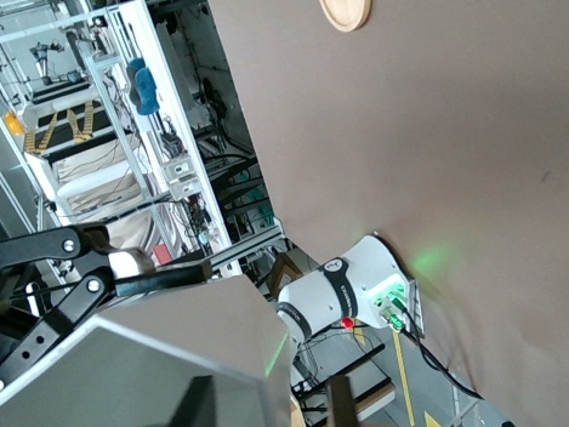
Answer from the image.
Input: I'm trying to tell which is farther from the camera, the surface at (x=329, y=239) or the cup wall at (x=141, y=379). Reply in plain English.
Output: The more distant is the surface at (x=329, y=239).
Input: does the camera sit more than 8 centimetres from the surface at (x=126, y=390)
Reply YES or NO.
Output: YES.
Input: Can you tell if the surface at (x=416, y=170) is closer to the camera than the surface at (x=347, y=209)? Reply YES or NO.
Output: YES.
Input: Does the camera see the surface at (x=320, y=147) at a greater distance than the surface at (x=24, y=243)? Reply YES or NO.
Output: YES.
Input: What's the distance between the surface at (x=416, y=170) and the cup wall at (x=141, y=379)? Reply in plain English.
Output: Best guess: 66 centimetres.
